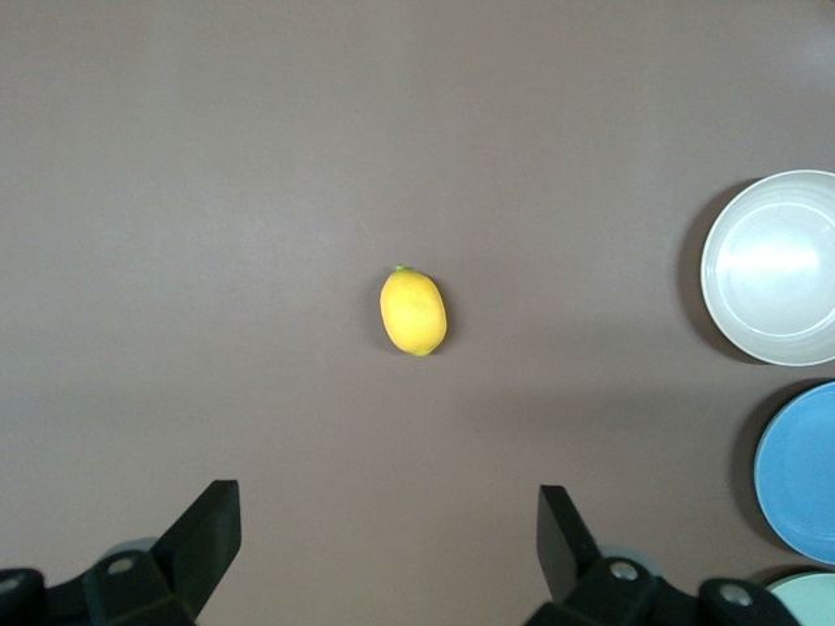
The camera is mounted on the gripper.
> Please tell me how long the lemon at (414, 311) is.
9.2 centimeters
> Does the lemon at (414, 311) measure wider than 5 centimeters across?
yep
> What's the depth of the lemon at (414, 311) in this frame?
48.2 centimeters
